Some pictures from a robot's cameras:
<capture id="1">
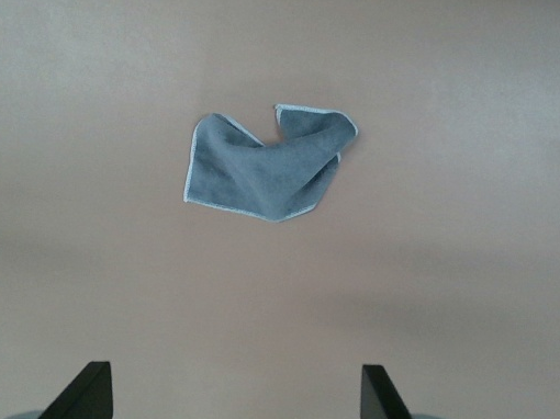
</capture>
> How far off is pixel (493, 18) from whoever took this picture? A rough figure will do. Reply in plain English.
From the lens, pixel (493, 18) is about 54 cm away.
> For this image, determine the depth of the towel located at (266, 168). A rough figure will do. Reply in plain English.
Judging by eye, the towel located at (266, 168) is 53 cm from the camera.
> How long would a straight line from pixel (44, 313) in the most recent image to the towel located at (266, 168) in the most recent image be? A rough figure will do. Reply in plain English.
distance from pixel (44, 313) in the most recent image to the towel located at (266, 168) in the most recent image is roughly 39 cm
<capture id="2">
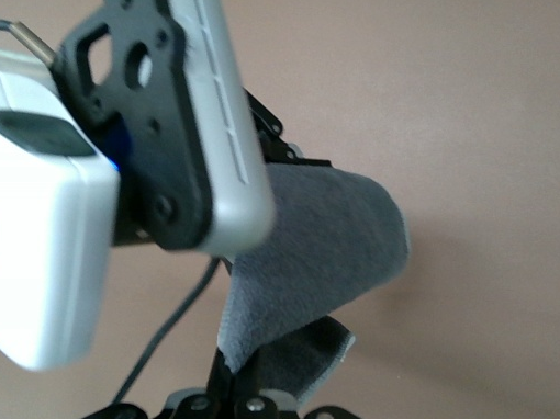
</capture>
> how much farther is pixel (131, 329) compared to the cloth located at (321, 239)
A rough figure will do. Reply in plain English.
Pixel (131, 329) is more remote from the camera than the cloth located at (321, 239) by 50 cm.
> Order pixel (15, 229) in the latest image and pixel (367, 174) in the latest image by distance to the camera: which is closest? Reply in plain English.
Depth-wise, of pixel (15, 229) in the latest image and pixel (367, 174) in the latest image, the nearer is pixel (15, 229) in the latest image.
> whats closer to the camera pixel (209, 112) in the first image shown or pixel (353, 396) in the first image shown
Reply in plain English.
Checking pixel (209, 112) in the first image shown against pixel (353, 396) in the first image shown, the one with less depth is pixel (209, 112) in the first image shown.
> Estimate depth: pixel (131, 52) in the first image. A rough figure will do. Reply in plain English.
Judging by eye, pixel (131, 52) in the first image is 53 cm from the camera.
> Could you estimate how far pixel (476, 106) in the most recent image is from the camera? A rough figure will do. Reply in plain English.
Pixel (476, 106) in the most recent image is at a depth of 49 cm.
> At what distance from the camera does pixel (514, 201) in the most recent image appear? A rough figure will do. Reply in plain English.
From the lens, pixel (514, 201) in the most recent image is about 48 cm away.
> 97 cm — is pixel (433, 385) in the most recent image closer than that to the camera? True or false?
True
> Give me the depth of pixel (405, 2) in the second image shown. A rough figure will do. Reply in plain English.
Pixel (405, 2) in the second image shown is at a depth of 52 cm.
